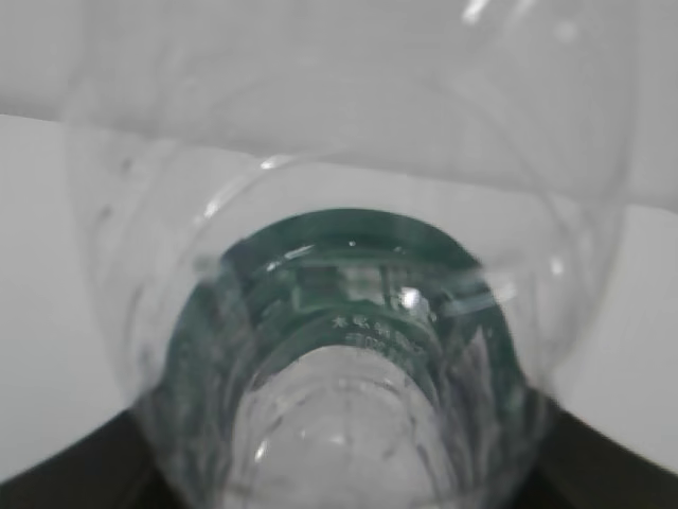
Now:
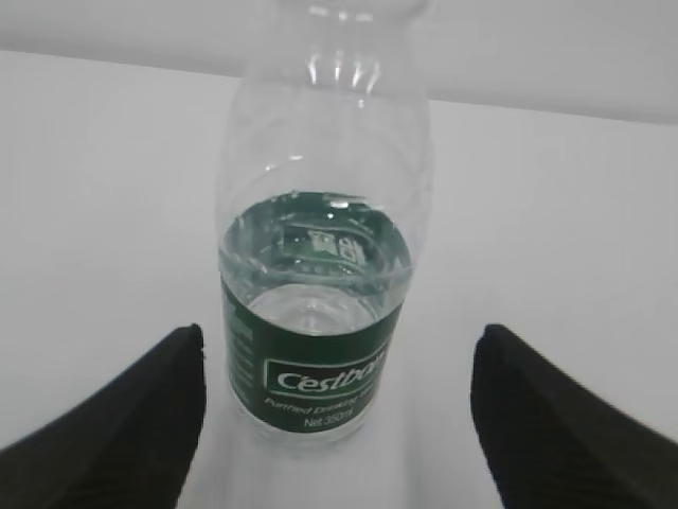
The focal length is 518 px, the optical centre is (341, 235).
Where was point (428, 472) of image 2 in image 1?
out of view
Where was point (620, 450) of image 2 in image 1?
on the gripper
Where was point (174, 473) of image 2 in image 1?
on the gripper
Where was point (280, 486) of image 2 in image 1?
out of view
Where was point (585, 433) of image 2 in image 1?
on the gripper
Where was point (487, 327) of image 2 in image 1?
on the gripper
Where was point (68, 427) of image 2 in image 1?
on the gripper
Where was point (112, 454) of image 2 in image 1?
on the gripper
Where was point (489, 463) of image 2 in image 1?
on the gripper
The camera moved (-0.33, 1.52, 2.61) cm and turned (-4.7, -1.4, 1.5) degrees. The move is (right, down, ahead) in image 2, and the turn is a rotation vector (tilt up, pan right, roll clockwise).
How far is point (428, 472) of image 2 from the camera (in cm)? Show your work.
In image 1: out of view, so can't triangulate
Depth by eye ≈ 19.5 cm
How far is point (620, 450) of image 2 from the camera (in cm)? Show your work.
In image 1: it moves with the camera, so can't triangulate
Depth by eye ≈ 7.2 cm
